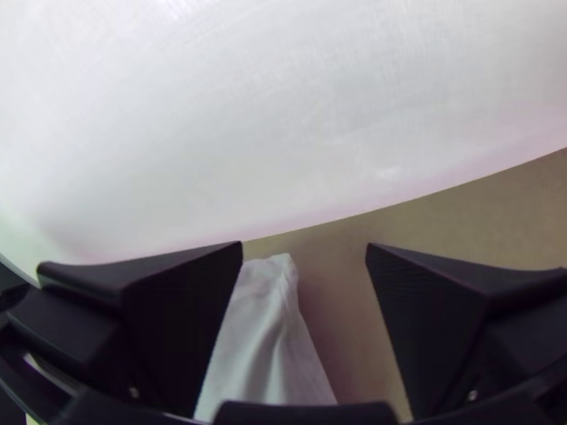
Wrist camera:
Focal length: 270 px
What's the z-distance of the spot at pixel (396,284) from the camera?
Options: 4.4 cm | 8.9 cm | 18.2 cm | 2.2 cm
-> 8.9 cm
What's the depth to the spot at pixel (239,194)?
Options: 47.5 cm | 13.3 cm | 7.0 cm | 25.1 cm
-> 25.1 cm
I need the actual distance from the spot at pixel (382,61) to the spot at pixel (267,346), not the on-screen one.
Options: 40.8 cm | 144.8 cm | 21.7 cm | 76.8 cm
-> 21.7 cm
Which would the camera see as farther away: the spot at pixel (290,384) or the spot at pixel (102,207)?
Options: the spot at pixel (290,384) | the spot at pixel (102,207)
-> the spot at pixel (102,207)
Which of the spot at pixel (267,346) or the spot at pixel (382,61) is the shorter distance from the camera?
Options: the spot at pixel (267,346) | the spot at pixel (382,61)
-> the spot at pixel (382,61)
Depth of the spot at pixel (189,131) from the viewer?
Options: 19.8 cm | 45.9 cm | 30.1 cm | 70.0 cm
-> 19.8 cm
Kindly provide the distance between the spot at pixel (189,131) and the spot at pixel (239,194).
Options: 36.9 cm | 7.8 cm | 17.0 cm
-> 7.8 cm
